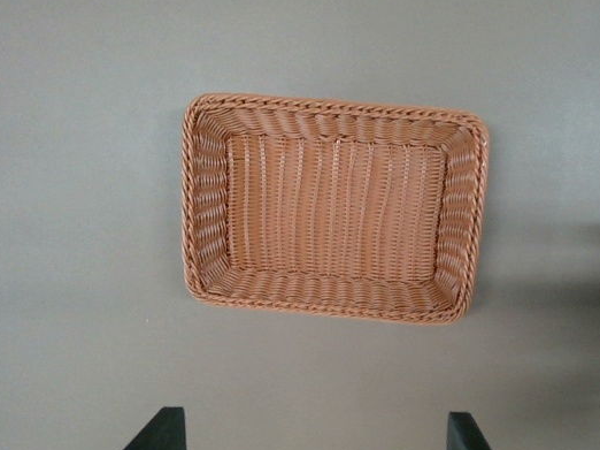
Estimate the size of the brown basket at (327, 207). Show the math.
Physical size ≈ 34.4 cm
Opposite edges: (183, 196), (480, 219)
Size in pixels = sqrt((480 - 183)^2 + (219 - 196)^2) = 298 px
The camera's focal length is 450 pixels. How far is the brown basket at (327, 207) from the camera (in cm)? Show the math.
Depth = focal length * physical size / size in pixels = 450 * 34.4 / 298 = 51.9 cm
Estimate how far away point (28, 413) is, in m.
0.651
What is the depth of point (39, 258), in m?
0.602
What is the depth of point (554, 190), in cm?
55.6
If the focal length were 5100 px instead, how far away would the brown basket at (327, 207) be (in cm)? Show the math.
Depth = focal length * physical size / size in pixels = 5100 * 34.4 / 298 = 588.7 cm
